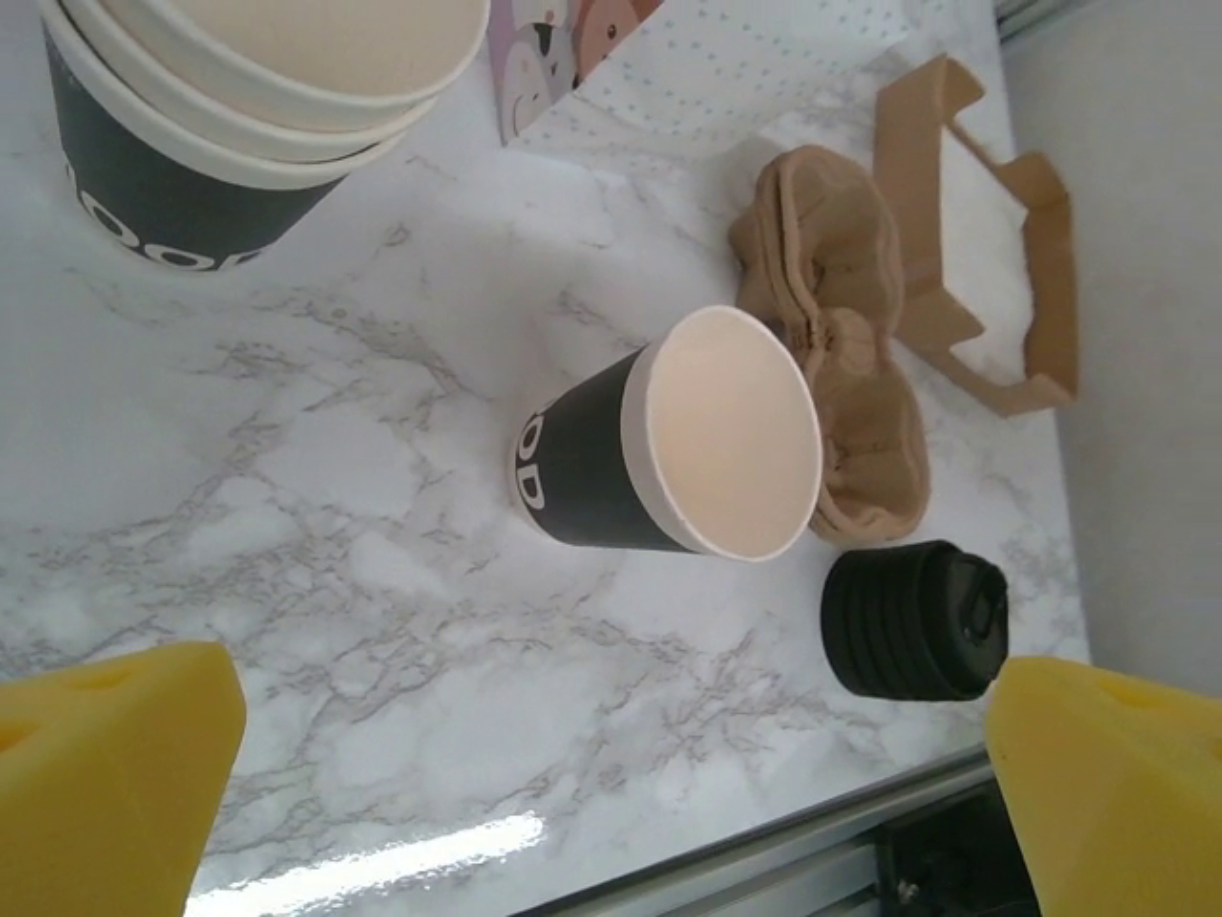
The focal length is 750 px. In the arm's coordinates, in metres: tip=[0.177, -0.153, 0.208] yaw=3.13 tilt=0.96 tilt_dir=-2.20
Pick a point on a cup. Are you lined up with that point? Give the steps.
Cup: pixel (684, 447)
Going straight down, the gripper lands at: (237, 640)
Error right in the picture ≈ 0.155 m
Error up in the picture ≈ 0.080 m
Picture right, in the arm's axes = (cos(yaw), sin(yaw)) = (cos(3.13), sin(3.13)) = (-1.000, 0.012)
Picture up, in the arm's axes = (-sin(yaw), cos(yaw)) = (-0.012, -1.000)
Move = error right × picture right + error up × picture up = 0.155 × (-1.000, 0.012) + 0.080 × (-0.012, -1.000) = (-0.156, -0.078) m
Goal = tip + move = (0.177, -0.153) + (-0.156, -0.078) = (0.021, -0.231) m
Distance to move = √((-0.156)² + (-0.078)²) = 0.174 m
Lined up (within 0.02 m)? 0.174 ≥ 0.02, so no
